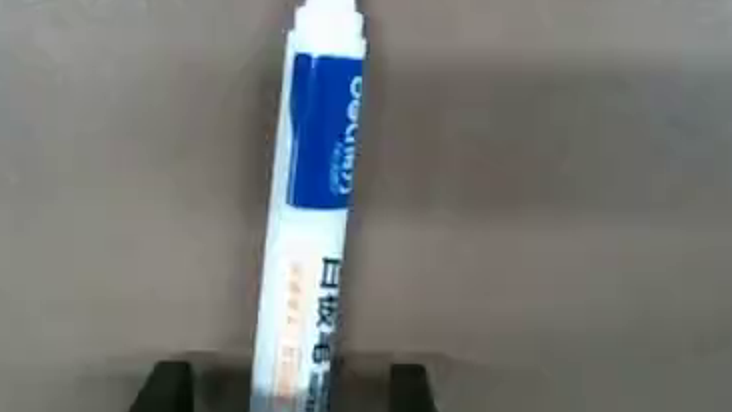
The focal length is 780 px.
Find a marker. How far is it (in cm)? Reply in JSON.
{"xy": [311, 261], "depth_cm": 14.4}
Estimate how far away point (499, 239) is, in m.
0.158
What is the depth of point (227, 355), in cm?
16.0
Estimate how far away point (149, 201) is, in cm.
15.7
